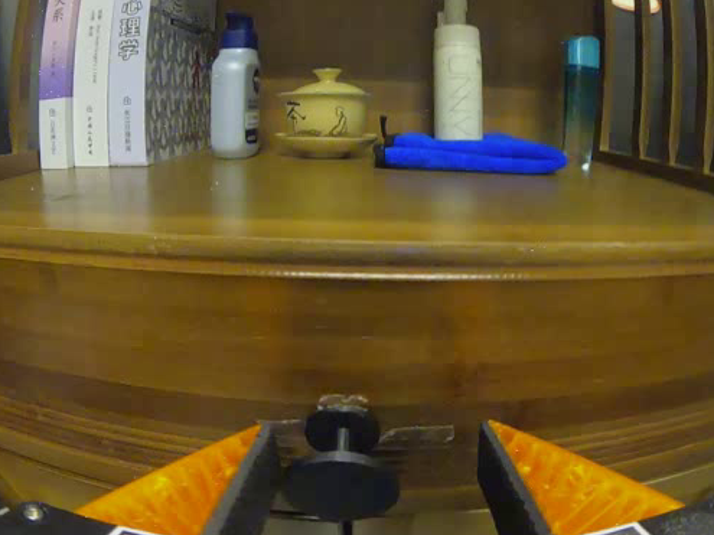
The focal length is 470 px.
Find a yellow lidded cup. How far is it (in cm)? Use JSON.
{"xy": [325, 113], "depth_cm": 41.1}
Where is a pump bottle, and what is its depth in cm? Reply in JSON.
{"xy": [457, 62], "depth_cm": 43.4}
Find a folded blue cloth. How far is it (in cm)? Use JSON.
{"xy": [470, 153], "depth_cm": 37.5}
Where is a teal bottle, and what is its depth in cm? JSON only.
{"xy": [582, 91], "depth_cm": 44.3}
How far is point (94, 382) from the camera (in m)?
0.140
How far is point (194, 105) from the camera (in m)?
0.452
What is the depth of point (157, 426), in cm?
14.4
